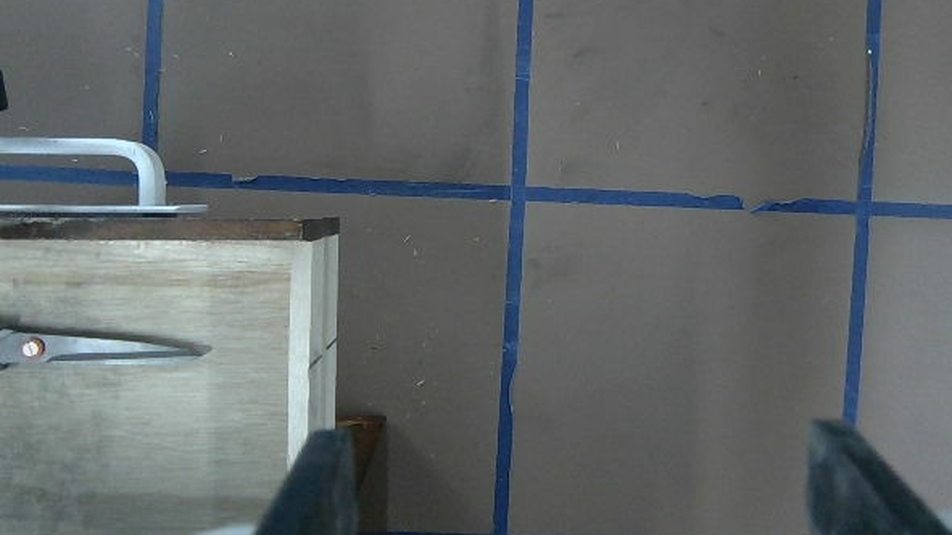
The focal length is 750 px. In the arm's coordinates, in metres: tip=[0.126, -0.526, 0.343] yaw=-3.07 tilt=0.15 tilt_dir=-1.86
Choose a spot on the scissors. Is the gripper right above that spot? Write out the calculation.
Scissors: pixel (23, 347)
Where the gripper would land: (516, 275)
Error right in the picture ≈ -0.242 m
Error up in the picture ≈ -0.014 m
Picture right, in the arm's axes = (cos(yaw), sin(yaw)) = (cos(-3.07), sin(-3.07)) = (-0.997, -0.072)
Picture up, in the arm's axes = (-sin(yaw), cos(yaw)) = (0.072, -0.997)
Move = error right × picture right + error up × picture up = -0.242 × (-0.997, -0.072) + (-0.014) × (0.072, -0.997) = (0.240, 0.031) m
Goal = tip + move = (0.126, -0.526) + (0.240, 0.031) = (0.366, -0.495) m
Length of the move = √(0.240² + 0.031²) = 0.242 m
Lined up (within 0.02 m)? 0.242 ≥ 0.02, so no
